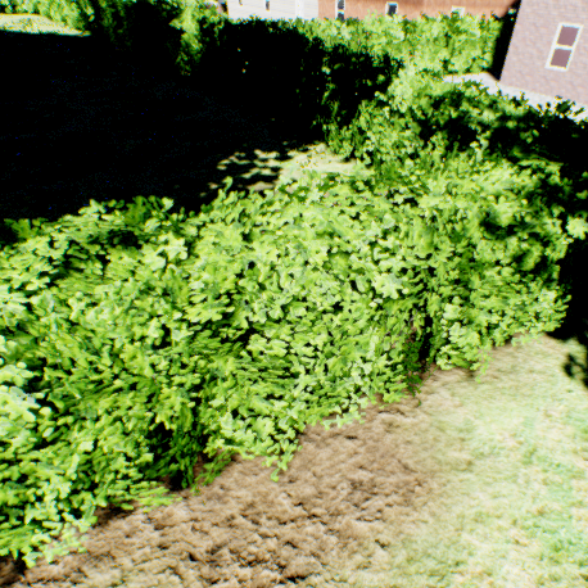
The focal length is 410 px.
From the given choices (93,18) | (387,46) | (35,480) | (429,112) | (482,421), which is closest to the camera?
(35,480)

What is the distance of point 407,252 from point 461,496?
2.36 metres

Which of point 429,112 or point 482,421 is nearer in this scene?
point 482,421

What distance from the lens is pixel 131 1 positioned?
2132 centimetres

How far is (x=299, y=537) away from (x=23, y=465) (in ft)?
7.05

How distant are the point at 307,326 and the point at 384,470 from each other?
1825mm

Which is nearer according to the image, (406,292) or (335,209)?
(406,292)

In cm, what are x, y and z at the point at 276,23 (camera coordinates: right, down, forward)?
(-50, -965, 1610)

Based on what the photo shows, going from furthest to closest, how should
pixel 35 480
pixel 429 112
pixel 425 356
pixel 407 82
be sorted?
pixel 407 82 > pixel 429 112 > pixel 425 356 > pixel 35 480

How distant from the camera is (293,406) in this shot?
12.1 ft

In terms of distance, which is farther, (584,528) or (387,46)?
(387,46)

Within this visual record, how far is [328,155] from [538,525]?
395 inches

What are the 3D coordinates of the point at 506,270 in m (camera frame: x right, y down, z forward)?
(2.21, -0.24, 4.10)

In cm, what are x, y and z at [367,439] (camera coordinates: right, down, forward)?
(79, 155, 416)

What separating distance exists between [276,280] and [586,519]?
3.58 metres

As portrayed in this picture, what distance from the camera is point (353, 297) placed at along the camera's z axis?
11.0 ft

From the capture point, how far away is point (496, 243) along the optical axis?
3.75 meters

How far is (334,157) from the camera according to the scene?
37.4ft

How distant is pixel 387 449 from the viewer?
405 centimetres

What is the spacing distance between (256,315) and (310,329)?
532 millimetres

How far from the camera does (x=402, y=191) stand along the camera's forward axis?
4.23m

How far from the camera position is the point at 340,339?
351cm

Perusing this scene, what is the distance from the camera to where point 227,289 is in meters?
2.75
